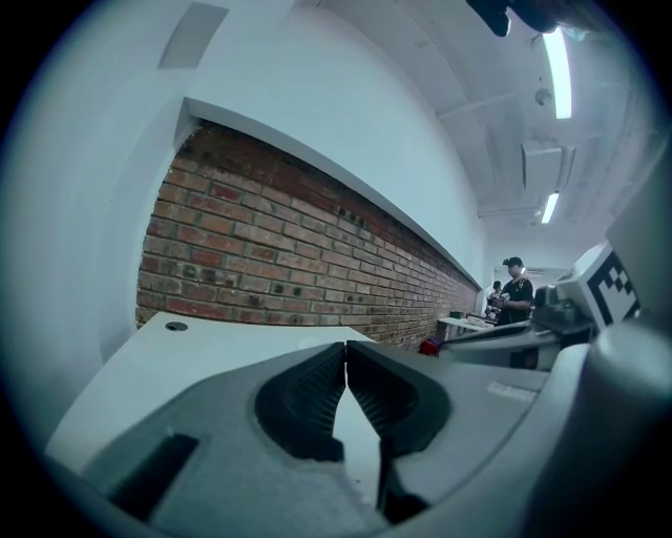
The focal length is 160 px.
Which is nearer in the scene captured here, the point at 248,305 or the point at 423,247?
the point at 248,305

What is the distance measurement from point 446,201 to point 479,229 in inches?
94.94

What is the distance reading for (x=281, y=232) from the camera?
59.3 cm

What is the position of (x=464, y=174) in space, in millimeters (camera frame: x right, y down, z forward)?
(2050, -1531, 1961)

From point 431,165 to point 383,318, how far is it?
4.231 feet

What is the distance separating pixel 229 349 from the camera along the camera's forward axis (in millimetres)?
339

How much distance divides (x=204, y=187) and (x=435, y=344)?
1932 mm

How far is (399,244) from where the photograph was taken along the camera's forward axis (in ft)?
3.452

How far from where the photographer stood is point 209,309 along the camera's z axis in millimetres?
447

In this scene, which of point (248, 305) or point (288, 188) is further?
point (288, 188)

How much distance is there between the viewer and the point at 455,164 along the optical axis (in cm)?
161.4

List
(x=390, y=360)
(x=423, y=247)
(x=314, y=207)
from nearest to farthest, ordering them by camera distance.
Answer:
(x=390, y=360), (x=314, y=207), (x=423, y=247)

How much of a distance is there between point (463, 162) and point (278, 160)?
3017 millimetres

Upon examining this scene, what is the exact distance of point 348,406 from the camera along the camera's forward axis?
261 millimetres

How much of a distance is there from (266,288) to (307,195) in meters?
0.421

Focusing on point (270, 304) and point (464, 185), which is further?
point (464, 185)

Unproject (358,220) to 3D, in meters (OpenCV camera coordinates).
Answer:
(0.105, -0.260, 0.824)

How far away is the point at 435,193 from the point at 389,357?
1.433 metres

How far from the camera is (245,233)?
513mm

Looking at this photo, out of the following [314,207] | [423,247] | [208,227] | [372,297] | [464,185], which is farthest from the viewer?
[464,185]

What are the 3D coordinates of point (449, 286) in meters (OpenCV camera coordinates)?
(1.427, 0.229, 1.794)

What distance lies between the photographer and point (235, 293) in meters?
0.501

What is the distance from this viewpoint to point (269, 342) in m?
0.453
